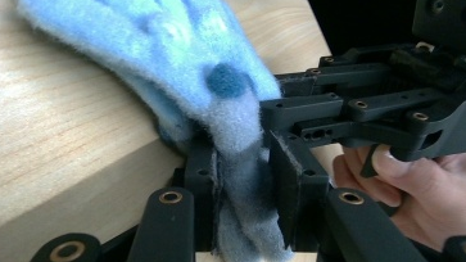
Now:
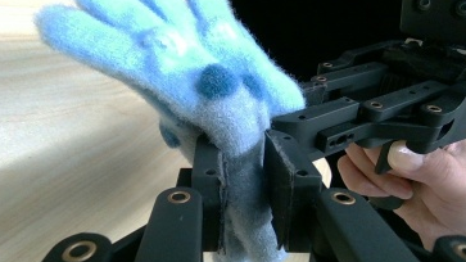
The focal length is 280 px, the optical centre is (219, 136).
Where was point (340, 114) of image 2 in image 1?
moved
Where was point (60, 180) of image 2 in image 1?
[39, 48]
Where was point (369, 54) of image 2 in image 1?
moved
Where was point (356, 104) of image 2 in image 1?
moved
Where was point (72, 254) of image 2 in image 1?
on the gripper
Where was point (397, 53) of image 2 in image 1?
moved
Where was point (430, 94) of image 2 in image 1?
moved
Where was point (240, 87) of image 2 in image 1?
moved
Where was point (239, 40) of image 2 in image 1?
moved
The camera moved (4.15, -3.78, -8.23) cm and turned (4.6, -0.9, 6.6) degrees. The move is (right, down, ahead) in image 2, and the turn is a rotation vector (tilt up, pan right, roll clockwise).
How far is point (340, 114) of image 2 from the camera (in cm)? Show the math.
Match in image 1: it moved, so can't triangulate
Estimated depth ≈ 10.4 cm
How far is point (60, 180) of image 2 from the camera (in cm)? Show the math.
Match in image 1: (39, 48)
Lens distortion: small
With the camera's turn undone = (39, 48) rotated by (-4.6, 0.9, -6.6) degrees = (41, 93)
Shift in y = 93 − 180 = -87 px
Pixels from centre = 93 − 136 = -43 px
Depth = (focal length × move down − pixels from centre × move ahead) / shift = (280 × (-3.78) − (-43) × (-8.23)) / (-87) = (-1058.4 − 353.89) / (-87) = -1412.29 / (-87) = 16.2 cm
